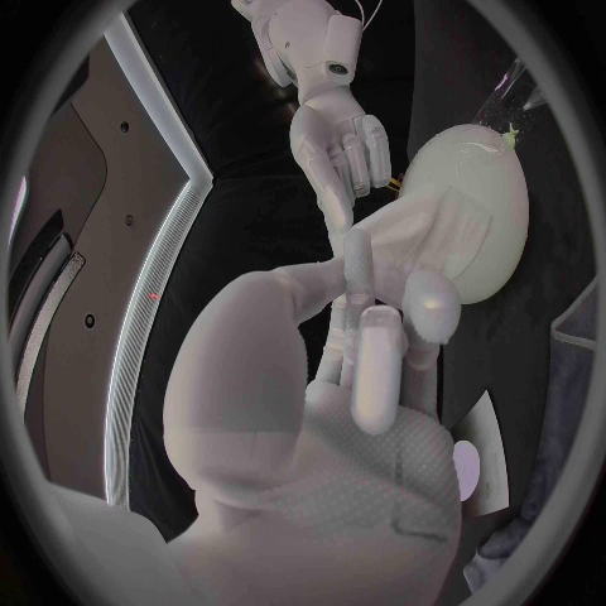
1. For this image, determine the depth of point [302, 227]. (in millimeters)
907 millimeters.
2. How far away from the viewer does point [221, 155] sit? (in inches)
51.0 inches.
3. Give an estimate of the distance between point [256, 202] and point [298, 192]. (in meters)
0.306 meters.
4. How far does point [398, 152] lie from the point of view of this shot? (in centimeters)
83.3 centimeters.
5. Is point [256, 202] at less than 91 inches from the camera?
Yes.
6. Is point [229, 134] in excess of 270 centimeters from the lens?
No.
